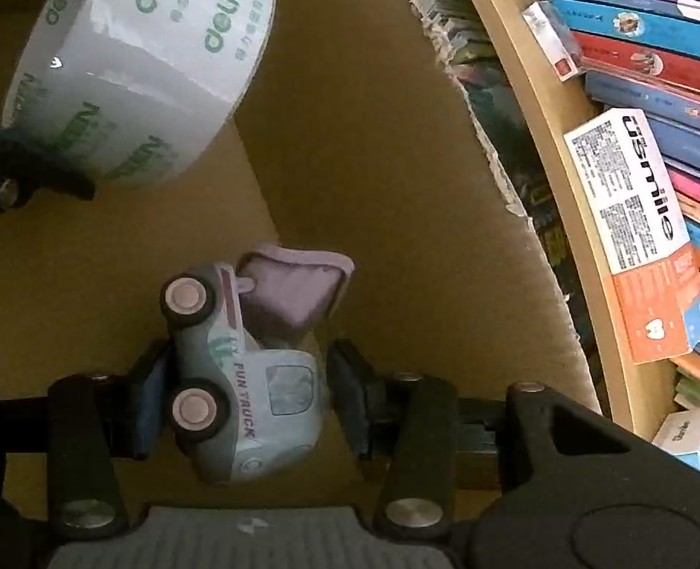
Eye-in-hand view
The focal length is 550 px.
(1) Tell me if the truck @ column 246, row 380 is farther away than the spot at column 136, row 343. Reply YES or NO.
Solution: NO
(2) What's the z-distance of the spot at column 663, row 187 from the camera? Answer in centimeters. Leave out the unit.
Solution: 29.2
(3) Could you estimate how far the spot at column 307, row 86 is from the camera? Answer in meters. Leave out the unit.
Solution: 0.178
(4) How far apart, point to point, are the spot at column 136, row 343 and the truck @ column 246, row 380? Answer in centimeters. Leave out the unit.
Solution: 8.0
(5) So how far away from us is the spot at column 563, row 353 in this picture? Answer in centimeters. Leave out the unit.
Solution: 13.5
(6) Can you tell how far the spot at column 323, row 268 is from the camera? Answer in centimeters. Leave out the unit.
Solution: 14.0
